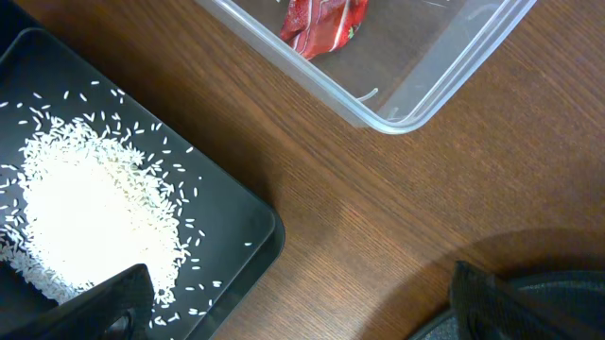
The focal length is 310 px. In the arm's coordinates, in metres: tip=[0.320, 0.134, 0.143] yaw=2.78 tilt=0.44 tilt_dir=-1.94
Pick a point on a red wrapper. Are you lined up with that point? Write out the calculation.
Red wrapper: at (322, 23)
Spot straight below the gripper: (301, 209)
Error right in the image ≈ 0.014 m
Error up in the image ≈ 0.136 m
Image right, in the arm's axes = (cos(yaw), sin(yaw)) = (cos(2.78), sin(2.78)) = (-0.935, 0.354)
Image up, in the arm's axes = (-sin(yaw), cos(yaw)) = (-0.354, -0.935)
Move = error right * image right + error up * image up = 0.014 * (-0.935, 0.354) + 0.136 * (-0.354, -0.935) = (-0.061, -0.122) m
Goal = tip + move = (0.320, 0.134) + (-0.061, -0.122) = (0.259, 0.012) m
Length of the move = sqrt((-0.061)^2 + (-0.122)^2) = 0.136 m
Lined up (within 0.02 m)? 0.136 >= 0.02, so no
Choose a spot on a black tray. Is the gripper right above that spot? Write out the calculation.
Black tray: at (43, 69)
Spot straight below the gripper: (301, 209)
Error right in the image ≈ -0.202 m
Error up in the image ≈ 0.109 m
Image right, in the arm's axes = (cos(yaw), sin(yaw)) = (cos(2.78), sin(2.78)) = (-0.935, 0.354)
Image up, in the arm's axes = (-sin(yaw), cos(yaw)) = (-0.354, -0.935)
Move = error right * image right + error up * image up = -0.202 * (-0.935, 0.354) + 0.109 * (-0.354, -0.935) = (0.150, -0.173) m
Goal = tip + move = (0.320, 0.134) + (0.150, -0.173) = (0.470, -0.039) m
Length of the move = sqrt(0.150^2 + (-0.173)^2) = 0.229 m
Lined up (within 0.02 m)? 0.229 >= 0.02, so no
